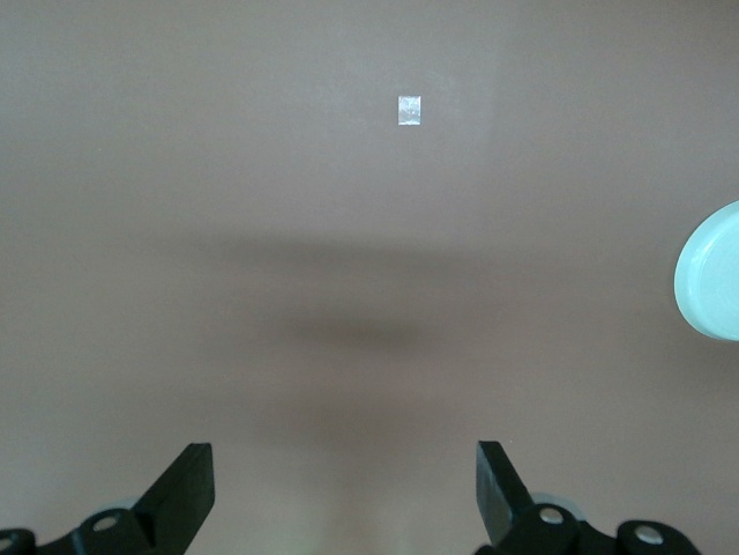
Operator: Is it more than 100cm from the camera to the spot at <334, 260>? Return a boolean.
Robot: False
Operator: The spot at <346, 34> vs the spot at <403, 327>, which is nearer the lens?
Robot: spot at <346, 34>
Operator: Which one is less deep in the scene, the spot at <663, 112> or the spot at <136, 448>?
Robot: spot at <663, 112>
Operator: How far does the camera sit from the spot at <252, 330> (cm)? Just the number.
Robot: 55.5
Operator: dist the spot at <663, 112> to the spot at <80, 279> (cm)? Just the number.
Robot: 70.0
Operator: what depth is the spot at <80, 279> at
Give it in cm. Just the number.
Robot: 53.6
